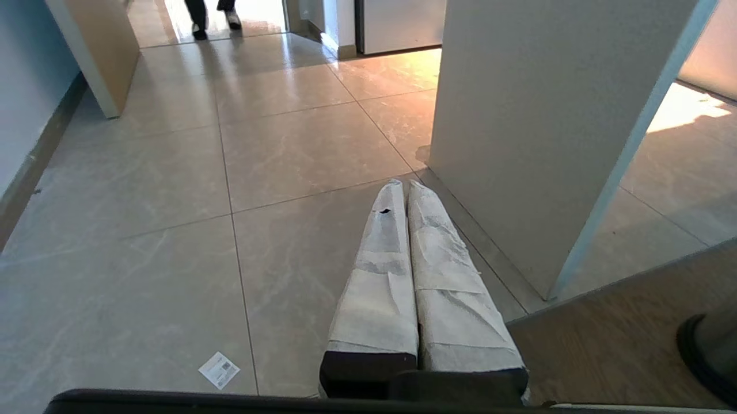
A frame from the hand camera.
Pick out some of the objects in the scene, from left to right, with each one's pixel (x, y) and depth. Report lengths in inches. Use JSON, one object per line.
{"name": "wooden door", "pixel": [99, 34], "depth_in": 62.4}
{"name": "white paper label", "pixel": [219, 370], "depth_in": 30.1}
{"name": "silver refrigerator", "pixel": [383, 26], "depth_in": 82.7}
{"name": "gray cylindrical object", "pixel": [707, 343], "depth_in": 29.8}

